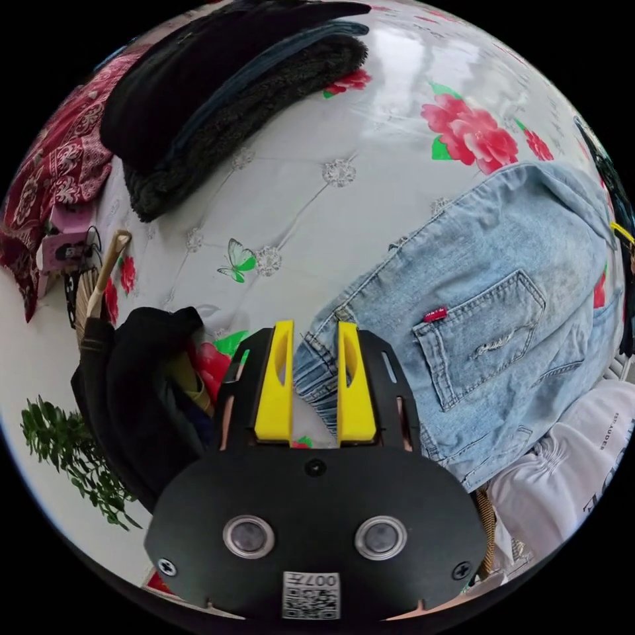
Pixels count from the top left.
Guess how far pixel (x=390, y=174) is from the lens. Use a full sentence.

The photo places pixel (x=390, y=174) at a depth of 17.3cm.

what's the real distance pixel (x=306, y=215) to pixel (x=390, y=174)
Use a full sentence.

The straight-line distance between pixel (x=306, y=215) and pixel (x=390, y=174) is 11.8cm.

From the viewpoint of this shot, is pixel (x=306, y=215) under 40cm away? Answer yes or no.

yes

Give me the depth of pixel (x=409, y=172). Use a full sentence.

Pixel (x=409, y=172) sits 16.7cm from the camera.

Guess how far pixel (x=433, y=190) is from the lens. Use a full sentence.

Pixel (x=433, y=190) lies at roughly 16.8cm from the camera.

How distant is pixel (x=409, y=172) from pixel (x=433, y=190)? Use a full sentence.

Pixel (x=433, y=190) and pixel (x=409, y=172) are 3.6cm apart.

In this picture, how far from the camera is pixel (x=341, y=180)? Use a full sentence.

Pixel (x=341, y=180) appears at a camera distance of 18.5cm.

